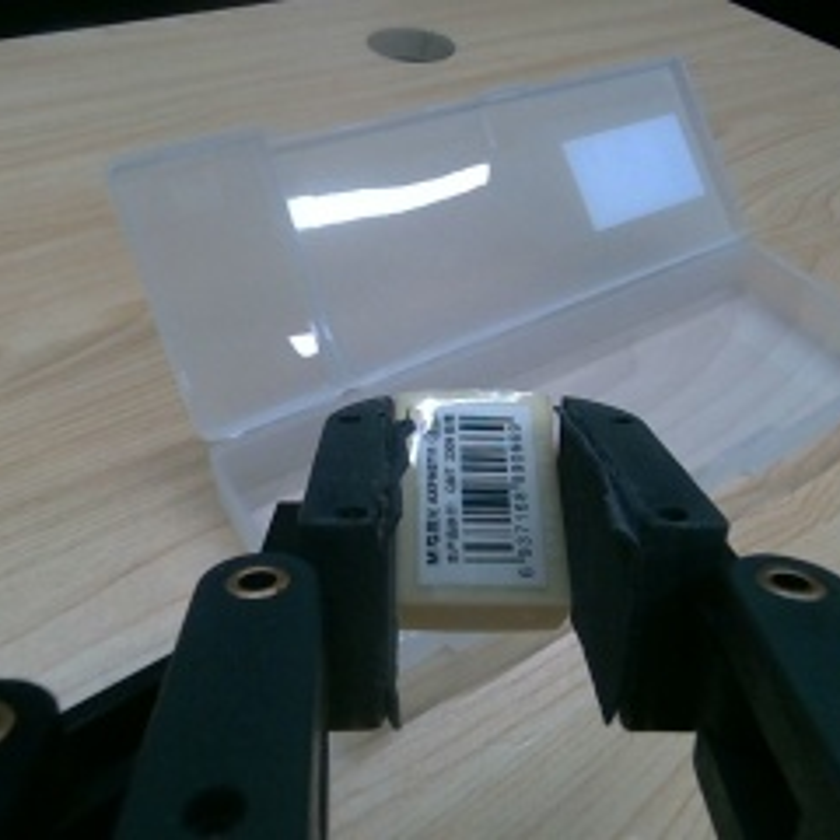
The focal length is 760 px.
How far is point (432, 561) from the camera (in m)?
0.09
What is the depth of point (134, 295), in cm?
26.1
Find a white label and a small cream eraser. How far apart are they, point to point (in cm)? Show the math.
White label: pixel (477, 446), depth ≈ 10.4 cm
Small cream eraser: pixel (481, 551), depth ≈ 9.3 cm
Difference across the image ≈ 1.2 cm
Depth difference = 10.4 - 9.3 = 1.1 cm
Straight-line distance = √(difference across the image² + depth difference²) = √(1.2² + 1.1²) = 1.6 cm
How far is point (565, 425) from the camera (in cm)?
9.8
